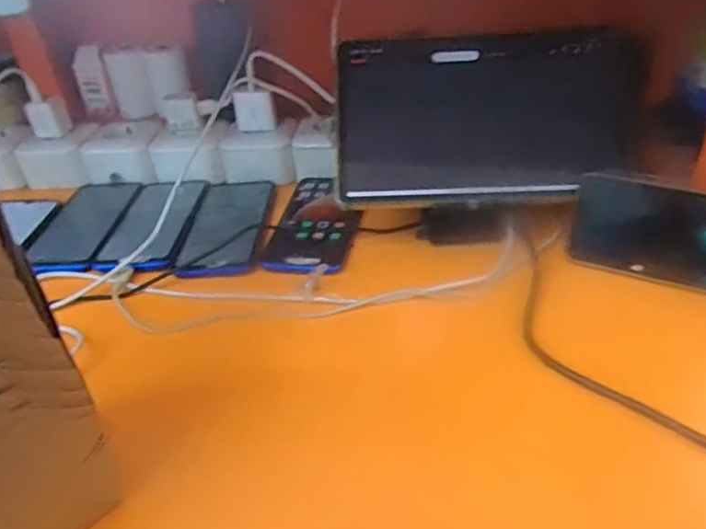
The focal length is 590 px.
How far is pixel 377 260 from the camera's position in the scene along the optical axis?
540 millimetres

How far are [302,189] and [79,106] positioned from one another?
1.125 feet

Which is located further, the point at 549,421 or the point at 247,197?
the point at 247,197

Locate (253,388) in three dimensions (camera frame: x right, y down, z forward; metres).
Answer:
(-0.073, 0.091, 0.433)

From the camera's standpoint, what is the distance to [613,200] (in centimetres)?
48.9

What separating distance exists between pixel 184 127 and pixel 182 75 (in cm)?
11.9

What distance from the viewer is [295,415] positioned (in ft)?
1.41

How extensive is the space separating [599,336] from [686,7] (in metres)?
0.51

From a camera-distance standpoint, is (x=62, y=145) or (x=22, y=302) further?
(x=62, y=145)

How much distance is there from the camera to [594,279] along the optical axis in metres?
0.48

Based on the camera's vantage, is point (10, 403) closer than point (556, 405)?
Yes

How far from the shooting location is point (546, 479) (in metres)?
0.41

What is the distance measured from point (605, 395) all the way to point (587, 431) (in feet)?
0.10

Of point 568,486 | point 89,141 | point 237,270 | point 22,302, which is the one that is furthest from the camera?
point 89,141

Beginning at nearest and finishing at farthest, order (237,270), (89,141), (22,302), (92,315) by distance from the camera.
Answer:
(22,302), (92,315), (237,270), (89,141)

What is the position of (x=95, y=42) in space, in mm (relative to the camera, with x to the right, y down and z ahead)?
(-322, -278, 741)

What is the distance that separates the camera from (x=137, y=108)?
2.538 feet

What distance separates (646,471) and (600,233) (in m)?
0.20

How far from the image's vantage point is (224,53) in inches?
27.39

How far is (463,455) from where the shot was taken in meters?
0.42

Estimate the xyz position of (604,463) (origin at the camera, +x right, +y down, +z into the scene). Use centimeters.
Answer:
(16.9, 13.4, 39.9)

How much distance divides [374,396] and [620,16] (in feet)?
1.97

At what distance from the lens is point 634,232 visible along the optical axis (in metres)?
0.49
